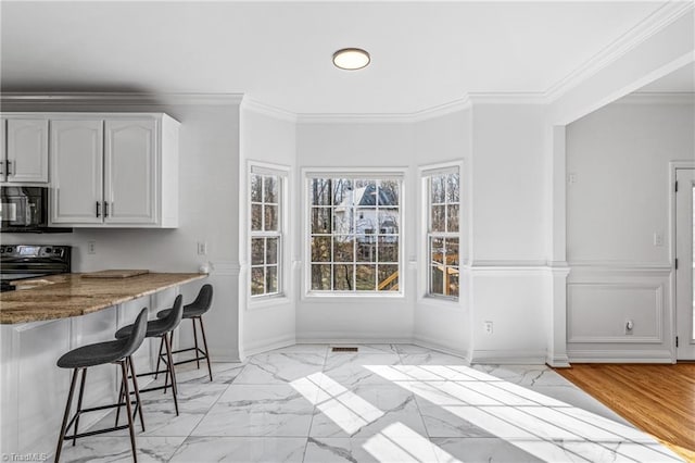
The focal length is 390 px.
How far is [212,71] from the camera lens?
3.39 meters

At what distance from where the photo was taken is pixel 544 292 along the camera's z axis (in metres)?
3.91

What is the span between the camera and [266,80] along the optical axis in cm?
360

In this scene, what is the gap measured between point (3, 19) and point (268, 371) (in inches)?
129

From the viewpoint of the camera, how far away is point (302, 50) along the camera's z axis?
2990mm

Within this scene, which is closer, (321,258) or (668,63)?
(668,63)

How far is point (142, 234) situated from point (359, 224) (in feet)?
7.65

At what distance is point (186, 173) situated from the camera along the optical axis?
3979mm

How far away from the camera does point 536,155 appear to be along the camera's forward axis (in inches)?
154

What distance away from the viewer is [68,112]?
3.84 meters

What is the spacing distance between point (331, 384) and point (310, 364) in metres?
0.54

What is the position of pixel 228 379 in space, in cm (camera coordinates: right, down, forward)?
(-105, 131, 346)

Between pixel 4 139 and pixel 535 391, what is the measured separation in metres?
5.09

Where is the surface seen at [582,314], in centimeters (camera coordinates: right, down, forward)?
(236, 83, 394)

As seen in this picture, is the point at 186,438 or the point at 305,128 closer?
the point at 186,438

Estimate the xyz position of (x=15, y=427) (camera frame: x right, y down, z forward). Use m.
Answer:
(-1.73, 1.02, 2.04)

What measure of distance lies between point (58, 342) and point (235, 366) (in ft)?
5.60

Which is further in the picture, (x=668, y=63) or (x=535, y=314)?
(x=535, y=314)

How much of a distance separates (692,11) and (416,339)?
11.7 feet

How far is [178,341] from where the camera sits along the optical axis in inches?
156

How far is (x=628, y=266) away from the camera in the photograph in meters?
3.93

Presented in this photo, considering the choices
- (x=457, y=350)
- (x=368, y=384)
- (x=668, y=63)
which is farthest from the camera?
(x=457, y=350)

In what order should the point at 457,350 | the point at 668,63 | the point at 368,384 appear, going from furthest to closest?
the point at 457,350
the point at 368,384
the point at 668,63
